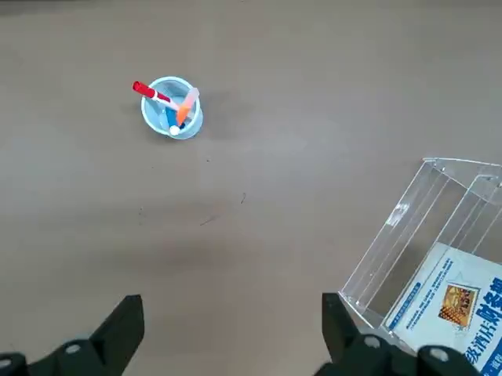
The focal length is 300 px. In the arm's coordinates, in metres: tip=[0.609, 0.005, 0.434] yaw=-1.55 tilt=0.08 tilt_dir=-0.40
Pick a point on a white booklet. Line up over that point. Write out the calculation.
White booklet: pixel (450, 305)
Where the gripper would land: (241, 208)
Error right in the picture ≈ 0.307 m
Error up in the picture ≈ -0.128 m
Picture right, in the arm's axes = (cos(yaw), sin(yaw)) = (cos(-1.55), sin(-1.55)) = (0.021, -1.000)
Picture up, in the arm's axes = (-sin(yaw), cos(yaw)) = (1.000, 0.021)
Move = error right × picture right + error up × picture up = 0.307 × (0.021, -1.000) + (-0.128) × (1.000, 0.021) = (-0.122, -0.310) m
New position = tip + move = (0.609, 0.005) + (-0.122, -0.310) = (0.487, -0.305) m
Distance to move = √((-0.122)² + (-0.310)²) = 0.333 m
Already lined up (within 0.02 m)? 0.333 ≥ 0.02, so no
